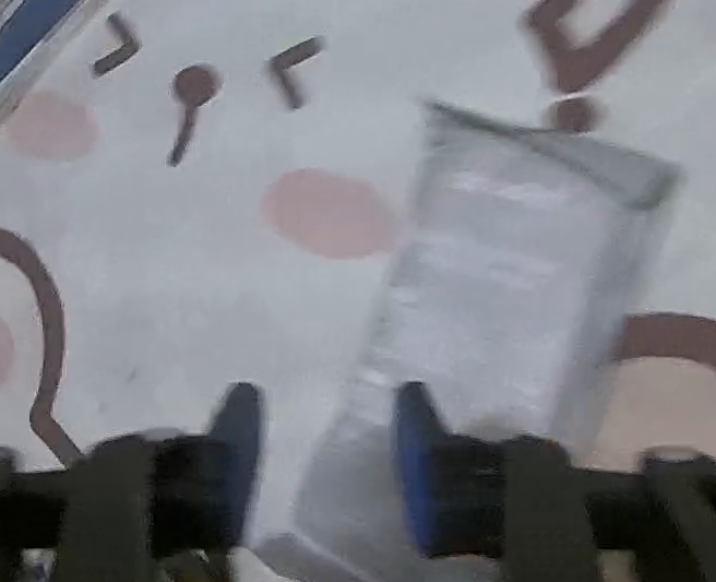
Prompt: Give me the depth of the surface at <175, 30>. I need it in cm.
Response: about 29.6 centimetres

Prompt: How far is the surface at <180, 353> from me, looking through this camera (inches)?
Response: about 10.8 inches

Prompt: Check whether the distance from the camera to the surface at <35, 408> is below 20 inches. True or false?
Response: true

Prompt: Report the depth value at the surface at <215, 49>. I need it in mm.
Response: about 288 millimetres

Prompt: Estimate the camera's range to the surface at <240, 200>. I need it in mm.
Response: about 275 millimetres

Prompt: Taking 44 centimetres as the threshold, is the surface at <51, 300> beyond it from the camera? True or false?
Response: false

